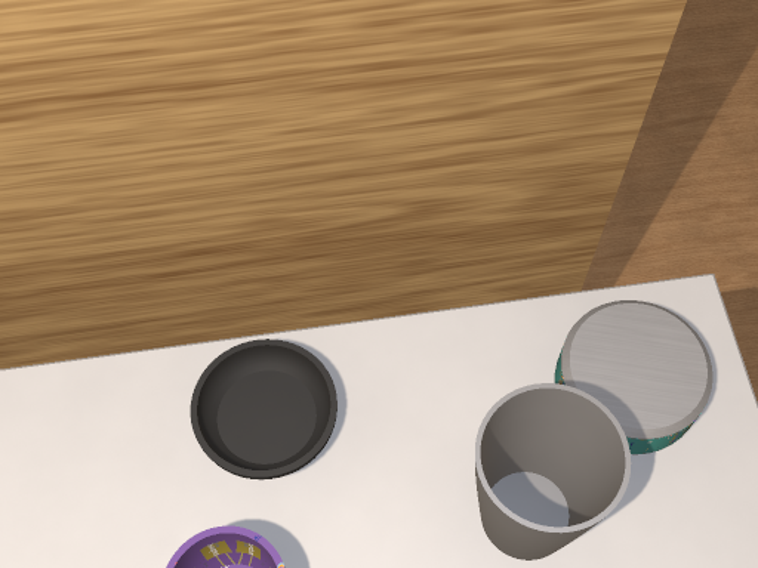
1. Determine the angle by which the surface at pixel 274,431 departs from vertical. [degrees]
around 90 deg
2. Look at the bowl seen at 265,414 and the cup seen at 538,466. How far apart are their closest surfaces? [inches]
around 3.4 inches
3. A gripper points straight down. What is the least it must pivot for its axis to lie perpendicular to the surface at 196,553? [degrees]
around 85 deg
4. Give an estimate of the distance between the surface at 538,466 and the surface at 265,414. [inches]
around 6.2 inches
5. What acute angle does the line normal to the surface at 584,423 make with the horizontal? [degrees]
around 6 deg
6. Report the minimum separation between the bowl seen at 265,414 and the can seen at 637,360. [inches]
around 5.0 inches
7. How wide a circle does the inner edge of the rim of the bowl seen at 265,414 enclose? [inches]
around 3.0 inches
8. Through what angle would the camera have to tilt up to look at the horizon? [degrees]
around 62 deg
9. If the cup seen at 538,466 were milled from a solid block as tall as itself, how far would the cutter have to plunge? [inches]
around 3.9 inches
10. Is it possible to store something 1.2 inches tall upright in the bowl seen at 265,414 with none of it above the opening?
no
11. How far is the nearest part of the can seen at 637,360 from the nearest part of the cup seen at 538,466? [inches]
around 1.1 inches
